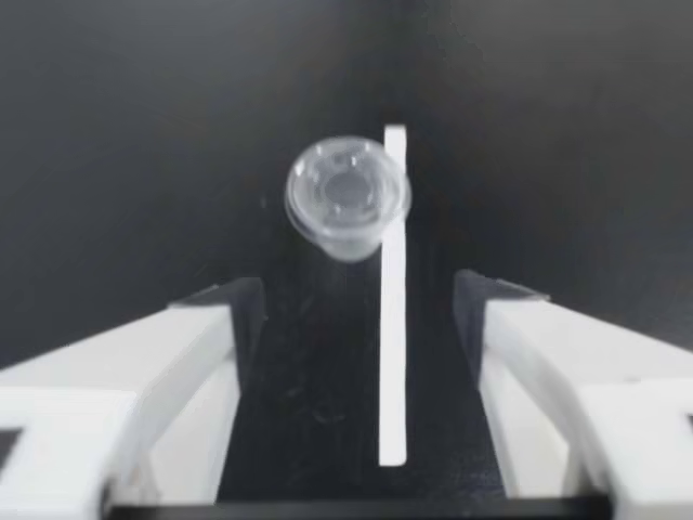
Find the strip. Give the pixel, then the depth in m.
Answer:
[394, 293], 0.260 m

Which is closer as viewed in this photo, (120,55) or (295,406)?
(295,406)

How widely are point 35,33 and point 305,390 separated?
0.22 meters

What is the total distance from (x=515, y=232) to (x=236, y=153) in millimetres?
120

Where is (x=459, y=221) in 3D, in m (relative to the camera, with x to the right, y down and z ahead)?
(0.036, -0.014, 0.274)

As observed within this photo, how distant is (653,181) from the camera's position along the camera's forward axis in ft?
0.92

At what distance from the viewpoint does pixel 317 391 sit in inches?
9.57

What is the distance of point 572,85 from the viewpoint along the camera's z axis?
30.5 centimetres

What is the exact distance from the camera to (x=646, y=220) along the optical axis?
27.3cm

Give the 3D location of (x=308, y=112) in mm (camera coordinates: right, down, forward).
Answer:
(-26, -63, 301)

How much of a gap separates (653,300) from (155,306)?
186 mm

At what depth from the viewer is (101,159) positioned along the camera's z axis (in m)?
0.29

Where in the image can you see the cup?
(347, 198)

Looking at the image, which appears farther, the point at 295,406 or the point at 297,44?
the point at 297,44

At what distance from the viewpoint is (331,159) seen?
0.28 m

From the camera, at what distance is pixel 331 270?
0.27 metres

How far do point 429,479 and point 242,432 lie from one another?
66 mm

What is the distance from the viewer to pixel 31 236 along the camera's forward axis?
274 millimetres
